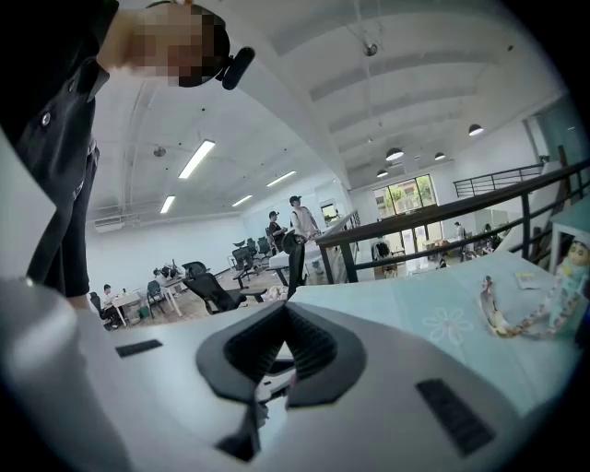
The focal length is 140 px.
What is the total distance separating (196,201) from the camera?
5.175m

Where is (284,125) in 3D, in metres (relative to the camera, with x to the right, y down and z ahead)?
(-0.127, -2.792, 2.993)

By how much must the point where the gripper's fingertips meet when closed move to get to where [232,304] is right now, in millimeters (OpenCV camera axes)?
(-665, 762, 1387)

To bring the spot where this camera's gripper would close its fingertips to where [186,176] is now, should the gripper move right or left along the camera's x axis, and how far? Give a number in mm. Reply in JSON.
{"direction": "left", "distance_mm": 2078}

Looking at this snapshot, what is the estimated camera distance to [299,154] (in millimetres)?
4668

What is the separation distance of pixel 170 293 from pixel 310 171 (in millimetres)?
5906

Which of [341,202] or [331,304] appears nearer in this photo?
[331,304]

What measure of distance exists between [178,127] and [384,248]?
8.648m

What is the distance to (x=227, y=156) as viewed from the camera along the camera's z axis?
11.427ft

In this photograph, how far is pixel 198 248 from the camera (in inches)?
202.62

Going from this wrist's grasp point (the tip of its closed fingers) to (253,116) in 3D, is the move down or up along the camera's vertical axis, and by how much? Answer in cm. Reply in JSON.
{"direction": "up", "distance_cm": 262.7}

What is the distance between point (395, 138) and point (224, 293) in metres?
7.400

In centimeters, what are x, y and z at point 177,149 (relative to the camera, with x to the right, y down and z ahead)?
(-255.4, -197.2, 236.7)

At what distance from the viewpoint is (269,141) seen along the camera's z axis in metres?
3.483

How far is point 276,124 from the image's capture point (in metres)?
2.884

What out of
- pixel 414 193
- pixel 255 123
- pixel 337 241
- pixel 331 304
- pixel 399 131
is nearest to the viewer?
pixel 331 304

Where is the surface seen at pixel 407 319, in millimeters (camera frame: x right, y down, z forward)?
(372, 262, 321)

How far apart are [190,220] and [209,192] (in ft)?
4.726

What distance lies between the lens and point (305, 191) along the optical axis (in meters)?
5.474

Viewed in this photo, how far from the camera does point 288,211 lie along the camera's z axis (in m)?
5.846

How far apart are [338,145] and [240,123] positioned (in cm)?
355.4

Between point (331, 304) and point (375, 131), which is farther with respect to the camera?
point (375, 131)

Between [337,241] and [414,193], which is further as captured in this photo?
[414,193]

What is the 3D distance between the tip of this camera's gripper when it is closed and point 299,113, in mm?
1576

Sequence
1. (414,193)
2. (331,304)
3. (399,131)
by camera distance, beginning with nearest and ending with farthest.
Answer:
(331,304) < (399,131) < (414,193)

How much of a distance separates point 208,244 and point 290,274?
565.3 cm

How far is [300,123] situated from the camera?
124.7 centimetres
